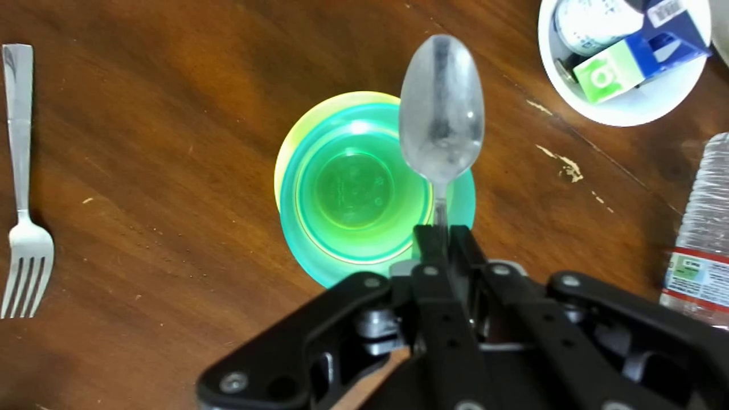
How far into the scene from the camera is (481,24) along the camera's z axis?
12.80 inches

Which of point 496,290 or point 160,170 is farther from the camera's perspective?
point 160,170

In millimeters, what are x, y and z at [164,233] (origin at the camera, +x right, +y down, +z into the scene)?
(-150, 19, 308)

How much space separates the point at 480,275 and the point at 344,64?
0.23 metres

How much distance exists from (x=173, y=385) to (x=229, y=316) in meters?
0.07

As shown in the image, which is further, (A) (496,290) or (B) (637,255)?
(B) (637,255)

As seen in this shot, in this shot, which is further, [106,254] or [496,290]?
[106,254]

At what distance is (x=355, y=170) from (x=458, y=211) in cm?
12.8

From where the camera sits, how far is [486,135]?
0.33 m

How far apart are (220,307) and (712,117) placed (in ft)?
1.42

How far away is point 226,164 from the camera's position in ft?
1.01

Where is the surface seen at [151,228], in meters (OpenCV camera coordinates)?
(-0.158, 0.015, 0.306)

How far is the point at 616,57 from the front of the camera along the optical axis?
29.1 centimetres

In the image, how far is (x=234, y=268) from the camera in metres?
0.32

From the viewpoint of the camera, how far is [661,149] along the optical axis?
1.152 feet

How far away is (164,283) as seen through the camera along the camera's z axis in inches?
12.21

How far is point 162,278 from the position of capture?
1.017 ft

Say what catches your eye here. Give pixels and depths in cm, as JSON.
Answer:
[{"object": "fork", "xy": [21, 194], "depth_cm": 29.0}, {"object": "plastic bottle", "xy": [703, 228], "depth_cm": 31.9}, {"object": "blue-green cup", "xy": [353, 191], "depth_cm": 31.3}, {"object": "worktop", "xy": [142, 256], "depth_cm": 30.7}, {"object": "metal spoon", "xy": [441, 114], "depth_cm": 17.1}]
